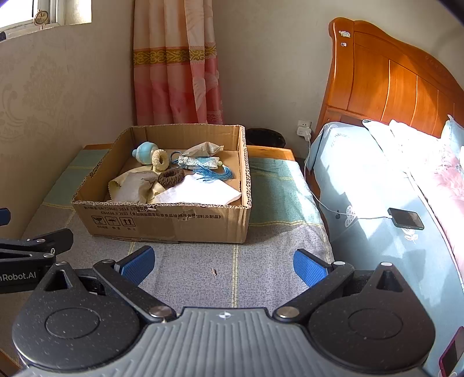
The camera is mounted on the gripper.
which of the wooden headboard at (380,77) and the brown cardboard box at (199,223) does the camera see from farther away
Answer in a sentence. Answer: Of the wooden headboard at (380,77) and the brown cardboard box at (199,223), the one sitting further away is the wooden headboard.
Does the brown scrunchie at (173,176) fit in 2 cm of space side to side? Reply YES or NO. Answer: NO.
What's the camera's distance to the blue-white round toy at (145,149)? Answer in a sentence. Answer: The distance from the camera to the blue-white round toy at (145,149) is 38.8 cm.
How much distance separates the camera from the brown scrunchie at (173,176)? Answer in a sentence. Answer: Along the camera's viewing axis, the brown scrunchie at (173,176) is 35.5 cm out.
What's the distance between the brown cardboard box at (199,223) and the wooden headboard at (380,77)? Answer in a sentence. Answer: The distance from the brown cardboard box at (199,223) to the wooden headboard at (380,77) is 125.4 cm.
